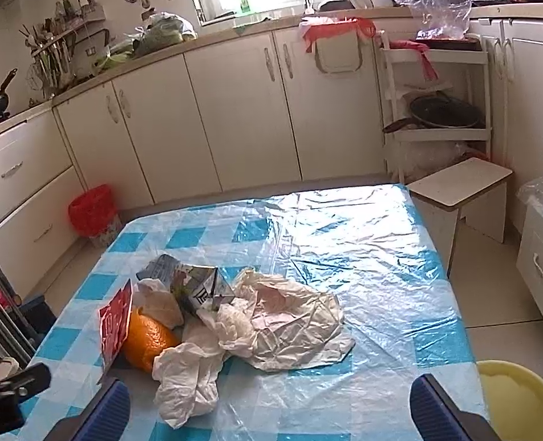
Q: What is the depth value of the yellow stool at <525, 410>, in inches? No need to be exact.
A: 14 inches
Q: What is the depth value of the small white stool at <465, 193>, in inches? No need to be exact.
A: 33 inches
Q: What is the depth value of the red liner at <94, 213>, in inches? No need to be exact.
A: 59 inches
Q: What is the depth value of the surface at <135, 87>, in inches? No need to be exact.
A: 55 inches
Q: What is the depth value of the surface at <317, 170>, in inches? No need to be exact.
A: 59 inches
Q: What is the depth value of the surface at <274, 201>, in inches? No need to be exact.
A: 23 inches
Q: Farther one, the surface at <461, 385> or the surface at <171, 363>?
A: the surface at <171, 363>
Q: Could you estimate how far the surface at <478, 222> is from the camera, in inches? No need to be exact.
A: 43 inches
